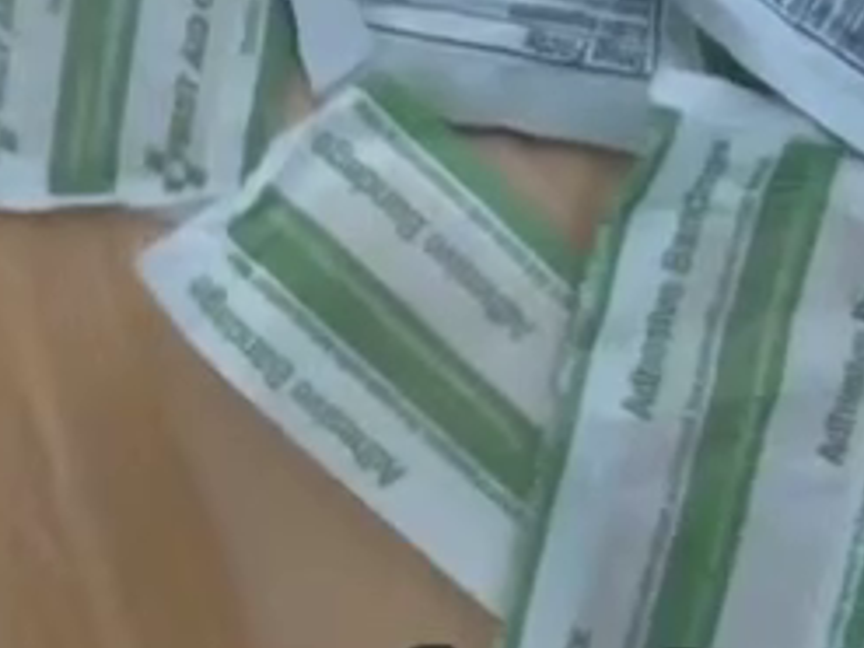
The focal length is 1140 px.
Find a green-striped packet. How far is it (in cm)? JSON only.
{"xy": [362, 285], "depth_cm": 11.6}
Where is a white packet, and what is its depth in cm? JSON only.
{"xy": [106, 61], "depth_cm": 11.7}
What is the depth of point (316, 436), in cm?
11.8
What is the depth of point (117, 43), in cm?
11.6
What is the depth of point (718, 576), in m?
0.122
